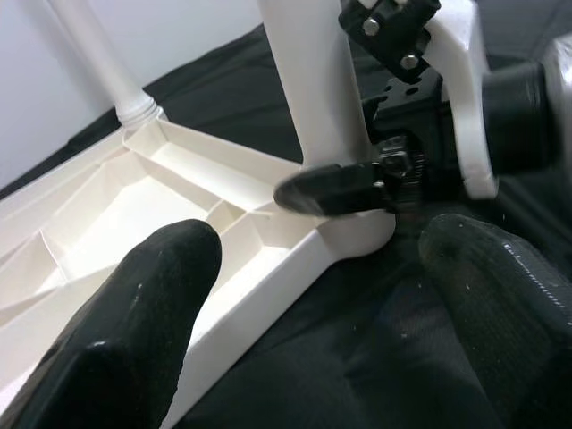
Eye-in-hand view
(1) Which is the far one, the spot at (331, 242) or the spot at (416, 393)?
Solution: the spot at (331, 242)
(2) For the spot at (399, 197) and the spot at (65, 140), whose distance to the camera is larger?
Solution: the spot at (65, 140)
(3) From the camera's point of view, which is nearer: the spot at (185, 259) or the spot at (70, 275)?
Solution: the spot at (185, 259)
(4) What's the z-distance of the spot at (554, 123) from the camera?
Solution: 132 millimetres
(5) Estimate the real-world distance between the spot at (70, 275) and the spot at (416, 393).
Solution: 276 millimetres
